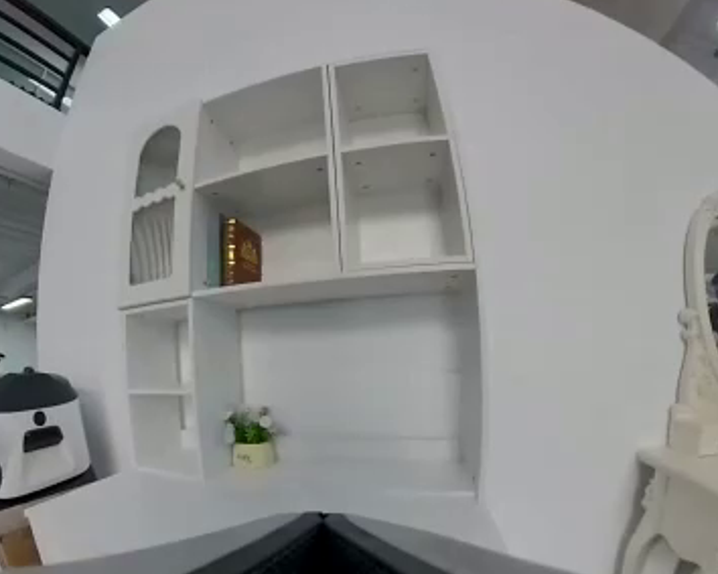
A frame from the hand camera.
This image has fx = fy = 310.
What's the depth of the spot at pixel (278,323) in this frame?
=> roughly 94.5 cm
Can you tell how much farther the camera is from the spot at pixel (185,428) than from the spot at pixel (207,384)?
=> roughly 15.9 cm
What depth would a depth sensor at the camera report for the spot at pixel (575,499)?
=> roughly 69.8 cm
Tell me the distance between the camera and the spot at pixel (274,106).
=> roughly 95.3 cm
Need depth of the spot at pixel (453,378) from the camera.
=> roughly 83.1 cm
In this picture, how far from the camera is the spot at pixel (183,236)?
=> roughly 76.4 cm
